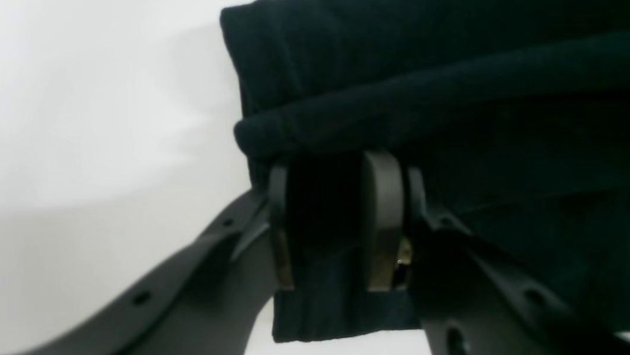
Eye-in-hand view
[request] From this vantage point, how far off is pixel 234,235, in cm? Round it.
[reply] It's about 8 cm away.
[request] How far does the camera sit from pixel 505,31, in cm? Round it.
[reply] The camera is 11 cm from pixel 505,31.
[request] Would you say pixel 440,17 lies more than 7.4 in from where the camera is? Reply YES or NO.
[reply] NO
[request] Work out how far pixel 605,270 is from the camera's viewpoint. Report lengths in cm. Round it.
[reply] 12 cm from the camera.
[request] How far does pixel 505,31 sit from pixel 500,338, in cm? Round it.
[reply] Around 11 cm, point to point.
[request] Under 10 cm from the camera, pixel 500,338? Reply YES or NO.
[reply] YES
